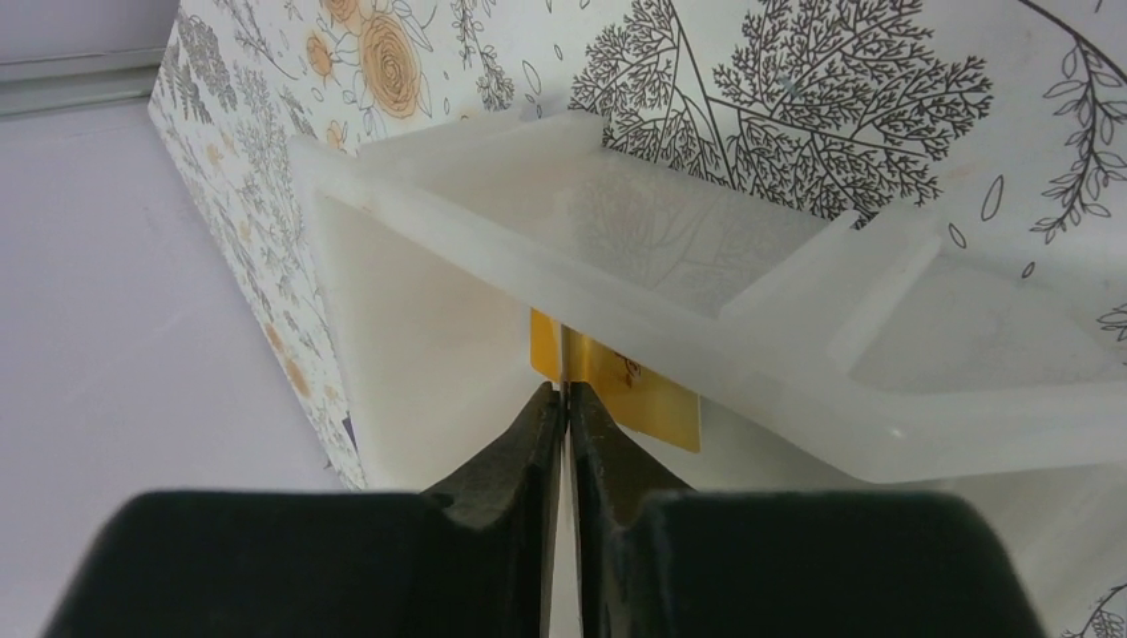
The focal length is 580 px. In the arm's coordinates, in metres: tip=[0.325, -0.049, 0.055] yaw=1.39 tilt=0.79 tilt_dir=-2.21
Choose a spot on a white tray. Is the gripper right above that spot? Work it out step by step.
White tray: at (601, 282)
Where the gripper would land: (677, 317)
Error right in the image ≈ 0.032 m (as if seen from straight overhead; perspective puts the point's pixel left of the landing spot)
Error up in the image ≈ 0.055 m
Image right, in the arm's axes = (cos(yaw), sin(yaw)) = (cos(1.39), sin(1.39)) = (0.180, 0.984)
Image up, in the arm's axes = (-sin(yaw), cos(yaw)) = (-0.984, 0.180)
Move = error right × image right + error up × image up = 0.032 × (0.180, 0.984) + 0.055 × (-0.984, 0.180) = (-0.048, 0.041) m
Target = tip + move = (0.325, -0.049) + (-0.048, 0.041) = (0.277, -0.008) m
Distance to move = √((-0.048)² + 0.041²) = 0.063 m
Lined up (within 0.02 m)? 0.063 ≥ 0.02, so no
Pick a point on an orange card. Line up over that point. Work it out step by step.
Orange card: at (627, 387)
Where the gripper would land: (677, 317)
Error right in the image ≈ -0.009 m
Error up in the image ≈ -0.025 m
Image right, in the arm's axes = (cos(yaw), sin(yaw)) = (cos(1.39), sin(1.39)) = (0.180, 0.984)
Image up, in the arm's axes = (-sin(yaw), cos(yaw)) = (-0.984, 0.180)
Move = error right × image right + error up × image up = -0.009 × (0.180, 0.984) + (-0.025) × (-0.984, 0.180) = (0.023, -0.013) m
Target = tip + move = (0.325, -0.049) + (0.023, -0.013) = (0.348, -0.062) m
Distance to move = √(0.023² + (-0.013)²) = 0.026 m
Lined up to begin with (within 0.02 m)? 0.026 ≥ 0.02, so no
